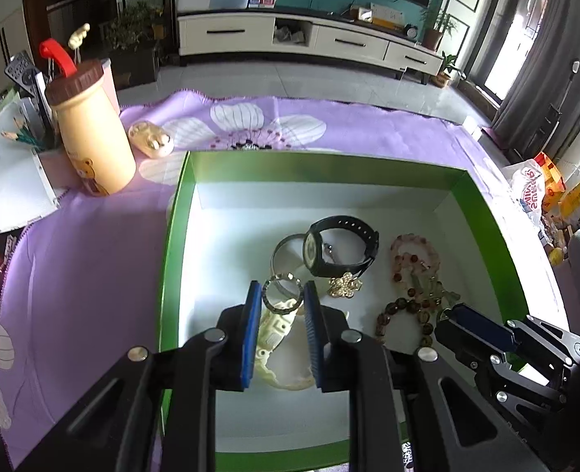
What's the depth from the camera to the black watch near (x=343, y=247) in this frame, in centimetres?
It's roughly 23.1 centimetres from the lens.

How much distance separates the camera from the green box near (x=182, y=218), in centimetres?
Somewhere near 16.1 centimetres.

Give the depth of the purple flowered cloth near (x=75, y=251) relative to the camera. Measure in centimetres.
Roughly 18.2 centimetres.

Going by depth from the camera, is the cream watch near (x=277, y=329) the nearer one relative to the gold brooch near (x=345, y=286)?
Yes.

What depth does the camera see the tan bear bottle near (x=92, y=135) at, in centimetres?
Estimated at 16.6 centimetres.

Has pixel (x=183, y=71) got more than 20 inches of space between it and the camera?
Yes.

